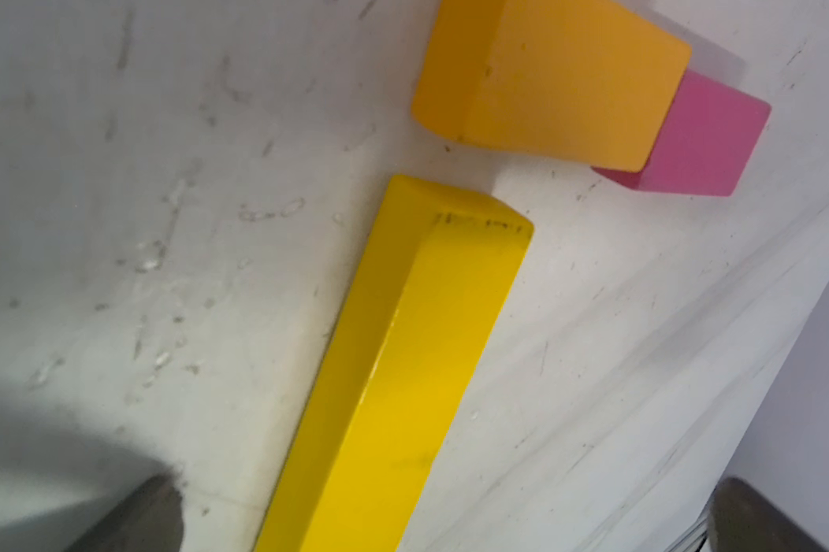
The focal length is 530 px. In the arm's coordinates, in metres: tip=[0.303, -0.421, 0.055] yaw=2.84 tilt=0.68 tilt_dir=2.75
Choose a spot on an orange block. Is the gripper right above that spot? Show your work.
Orange block: at (559, 69)
Where the gripper would land: (392, 433)
Error right in the picture ≈ 0.035 m
Error up in the picture ≈ 0.064 m
Picture right, in the arm's axes = (cos(yaw), sin(yaw)) = (cos(2.84), sin(2.84)) = (-0.955, 0.297)
Picture up, in the arm's axes = (-sin(yaw), cos(yaw)) = (-0.297, -0.955)
Move = error right · picture right + error up · picture up = 0.035 · (-0.955, 0.297) + 0.064 · (-0.297, -0.955) = (-0.052, -0.051) m
Target = tip + move = (0.303, -0.421) + (-0.052, -0.051) = (0.251, -0.472) m
Length of the move = √((-0.052)² + (-0.051)²) = 0.073 m
Lined up (within 0.02 m)? 0.073 ≥ 0.02, so no
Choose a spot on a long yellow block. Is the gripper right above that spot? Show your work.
Long yellow block: at (395, 396)
Where the gripper would land: (392, 433)
Error right in the picture ≈ 0.001 m
Error up in the picture ≈ 0.009 m
Picture right, in the arm's axes = (cos(yaw), sin(yaw)) = (cos(2.84), sin(2.84)) = (-0.955, 0.297)
Picture up, in the arm's axes = (-sin(yaw), cos(yaw)) = (-0.297, -0.955)
Move = error right · picture right + error up · picture up = 0.001 · (-0.955, 0.297) + 0.009 · (-0.297, -0.955) = (-0.004, -0.008) m
Target = tip + move = (0.303, -0.421) + (-0.004, -0.008) = (0.299, -0.429) m
Length of the move = √((-0.004)² + (-0.008)²) = 0.009 m
Lined up (within 0.02 m)? 0.009 < 0.02, so yes
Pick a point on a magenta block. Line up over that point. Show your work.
Magenta block: at (702, 134)
Where the gripper would land: (392, 433)
Error right in the picture ≈ 0.095 m
Error up in the picture ≈ 0.037 m
Picture right, in the arm's axes = (cos(yaw), sin(yaw)) = (cos(2.84), sin(2.84)) = (-0.955, 0.297)
Picture up, in the arm's axes = (-sin(yaw), cos(yaw)) = (-0.297, -0.955)
Move = error right · picture right + error up · picture up = 0.095 · (-0.955, 0.297) + 0.037 · (-0.297, -0.955) = (-0.102, -0.007) m
Target = tip + move = (0.303, -0.421) + (-0.102, -0.007) = (0.201, -0.428) m
Length of the move = √((-0.102)² + (-0.007)²) = 0.102 m
Lined up already (within 0.02 m)? 0.102 ≥ 0.02, so no
